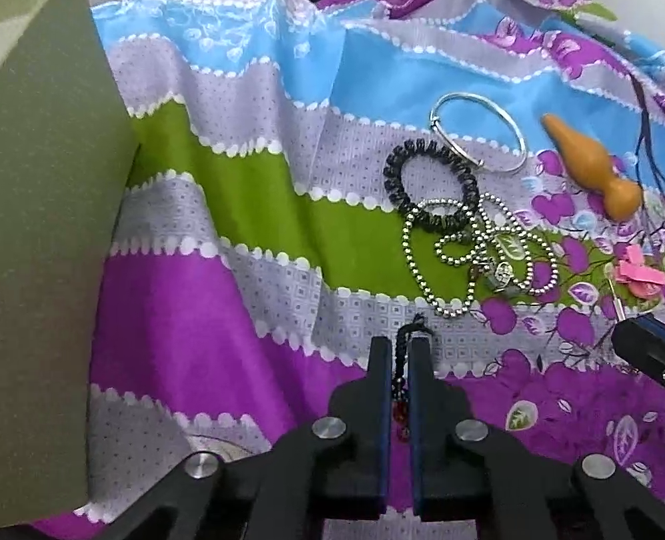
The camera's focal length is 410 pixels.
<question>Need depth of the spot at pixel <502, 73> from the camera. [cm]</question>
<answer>About 25.4 cm from the camera.</answer>
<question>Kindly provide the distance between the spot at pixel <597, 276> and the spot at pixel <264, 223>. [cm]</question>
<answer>Just about 18.1 cm.</answer>
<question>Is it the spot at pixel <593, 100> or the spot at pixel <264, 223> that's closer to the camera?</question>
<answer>The spot at pixel <264, 223> is the nearer one.</answer>
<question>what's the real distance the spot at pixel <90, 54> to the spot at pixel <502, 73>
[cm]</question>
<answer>26.2 cm or so.</answer>
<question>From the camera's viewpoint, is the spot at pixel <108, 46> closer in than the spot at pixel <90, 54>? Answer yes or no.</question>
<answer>no</answer>
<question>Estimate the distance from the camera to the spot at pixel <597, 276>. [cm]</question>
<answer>I'd say 19.8 cm.</answer>
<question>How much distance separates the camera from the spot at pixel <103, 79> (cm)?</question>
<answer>About 13.8 cm from the camera.</answer>
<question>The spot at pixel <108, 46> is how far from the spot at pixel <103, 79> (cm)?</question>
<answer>About 11.2 cm.</answer>
